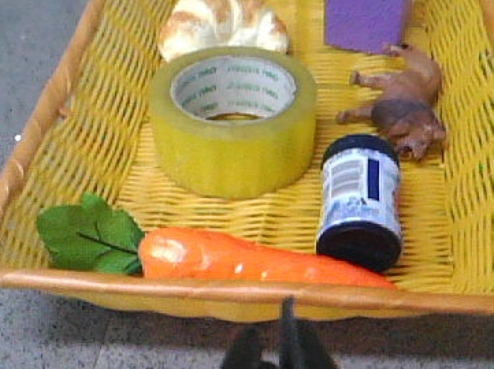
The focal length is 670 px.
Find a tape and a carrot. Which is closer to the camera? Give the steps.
Tape: at (233, 108), depth ≈ 49.3 cm
Carrot: at (173, 252), depth ≈ 35.0 cm
Compare the depths: 35.0 < 49.3
Closer: carrot
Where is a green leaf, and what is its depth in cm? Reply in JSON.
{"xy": [91, 235], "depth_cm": 35.2}
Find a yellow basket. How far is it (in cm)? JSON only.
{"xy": [482, 224], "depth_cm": 38.1}
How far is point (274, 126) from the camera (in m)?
0.407
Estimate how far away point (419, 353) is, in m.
0.357
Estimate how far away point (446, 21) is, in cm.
53.2
